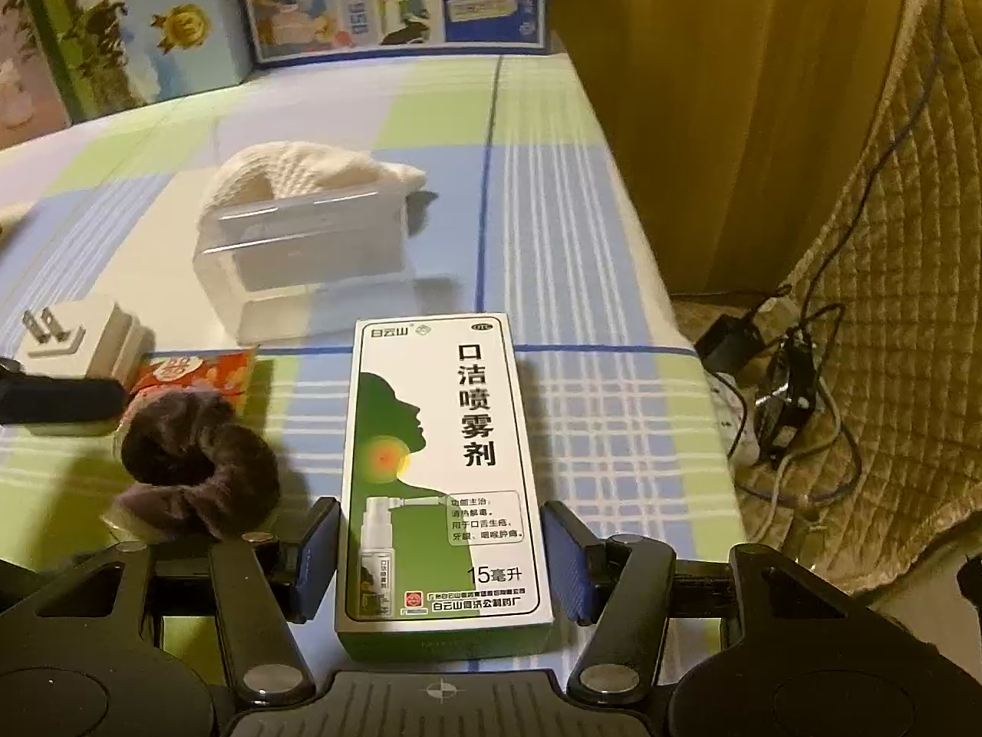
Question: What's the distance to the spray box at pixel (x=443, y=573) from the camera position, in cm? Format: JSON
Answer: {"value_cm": 12.6}

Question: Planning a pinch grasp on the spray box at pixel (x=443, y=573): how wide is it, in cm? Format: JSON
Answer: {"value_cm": 4.8}

